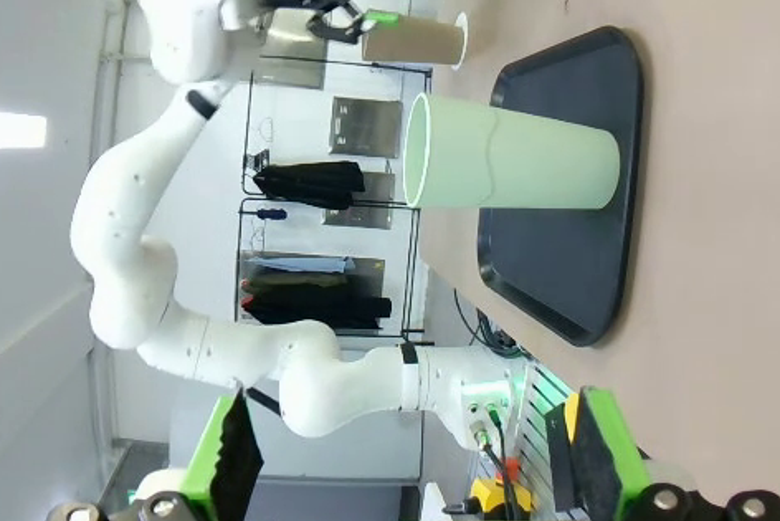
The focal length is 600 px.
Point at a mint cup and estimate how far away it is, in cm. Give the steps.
Position in the image: (470, 154)
Edges: (511, 110), (511, 206)
Apparent size = 206 - 110 = 96 px
Physical size: about 7.2 cm
Depth = focal length * physical size / apparent size = 600 * 7.2 / 96 = 45.0 cm
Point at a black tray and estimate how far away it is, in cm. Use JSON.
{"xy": [554, 262], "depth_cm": 55.9}
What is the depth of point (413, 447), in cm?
477.0
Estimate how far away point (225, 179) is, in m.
4.19
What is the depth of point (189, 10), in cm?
58.9
